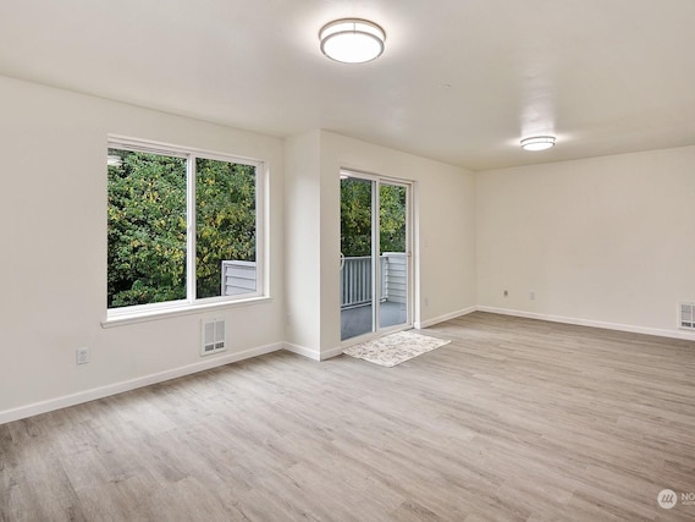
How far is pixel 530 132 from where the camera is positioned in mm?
4198

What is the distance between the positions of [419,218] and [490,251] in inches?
73.9

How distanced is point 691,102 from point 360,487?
12.9 ft

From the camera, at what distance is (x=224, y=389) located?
3.46 metres

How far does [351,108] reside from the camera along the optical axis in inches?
136

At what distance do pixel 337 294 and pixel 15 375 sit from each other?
274cm

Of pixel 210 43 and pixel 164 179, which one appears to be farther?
pixel 164 179

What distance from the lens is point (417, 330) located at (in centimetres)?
547

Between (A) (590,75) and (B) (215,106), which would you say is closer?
(A) (590,75)

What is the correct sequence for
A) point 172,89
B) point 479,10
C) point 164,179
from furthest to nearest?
1. point 164,179
2. point 172,89
3. point 479,10

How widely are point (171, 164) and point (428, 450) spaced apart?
3.35 meters

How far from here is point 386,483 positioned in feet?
6.97

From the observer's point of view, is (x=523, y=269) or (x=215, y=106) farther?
(x=523, y=269)

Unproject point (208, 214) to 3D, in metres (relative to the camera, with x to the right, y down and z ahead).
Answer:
(-1.42, -0.47, 4.09)

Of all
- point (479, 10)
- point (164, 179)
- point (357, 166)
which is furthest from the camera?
point (357, 166)

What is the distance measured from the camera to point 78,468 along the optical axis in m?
2.33

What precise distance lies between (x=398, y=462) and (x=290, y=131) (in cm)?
336

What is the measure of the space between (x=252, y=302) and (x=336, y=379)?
4.32 feet

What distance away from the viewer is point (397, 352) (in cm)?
447

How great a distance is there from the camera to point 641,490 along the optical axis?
199cm

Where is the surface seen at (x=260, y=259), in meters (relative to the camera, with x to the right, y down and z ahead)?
(-0.98, -0.01, 4.52)

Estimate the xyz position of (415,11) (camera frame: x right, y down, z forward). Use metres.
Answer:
(0.34, -1.24, 1.96)

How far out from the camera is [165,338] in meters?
3.69
